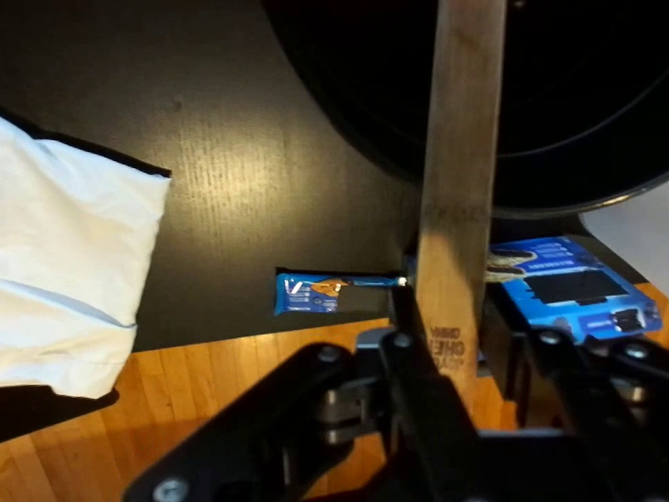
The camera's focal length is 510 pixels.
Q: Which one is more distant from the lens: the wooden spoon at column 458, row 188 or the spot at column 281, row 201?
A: Of the wooden spoon at column 458, row 188 and the spot at column 281, row 201, the one with the larger depth is the spot at column 281, row 201.
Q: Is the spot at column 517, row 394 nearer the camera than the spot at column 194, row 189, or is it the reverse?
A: Between the spot at column 517, row 394 and the spot at column 194, row 189, the one that comes first in depth is the spot at column 517, row 394.
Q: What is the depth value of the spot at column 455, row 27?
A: The distance from the camera to the spot at column 455, row 27 comes out to 5.9 in.
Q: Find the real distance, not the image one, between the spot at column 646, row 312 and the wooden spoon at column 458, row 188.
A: The distance from the spot at column 646, row 312 to the wooden spoon at column 458, row 188 is 15.7 in.
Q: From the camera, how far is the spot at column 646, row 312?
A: The spot at column 646, row 312 has a depth from the camera of 18.0 in.
